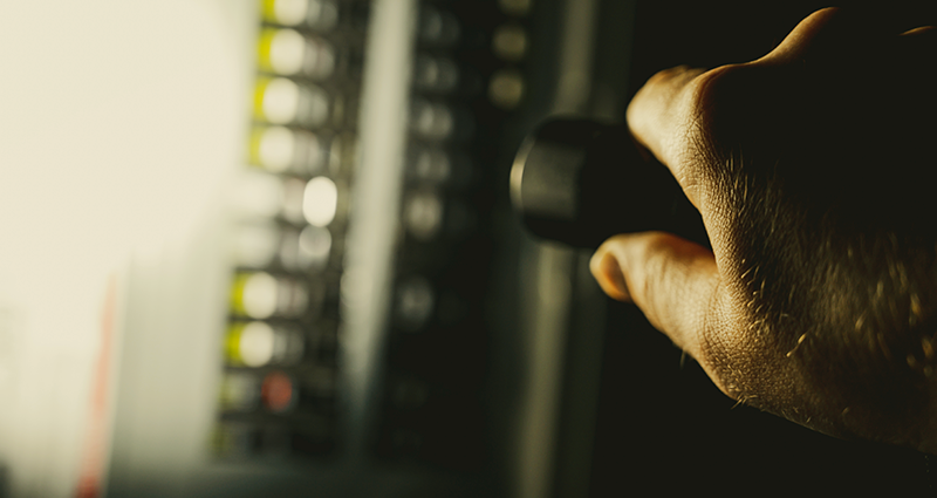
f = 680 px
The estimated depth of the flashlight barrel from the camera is 18.6cm.
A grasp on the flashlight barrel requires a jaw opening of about 3.5cm.
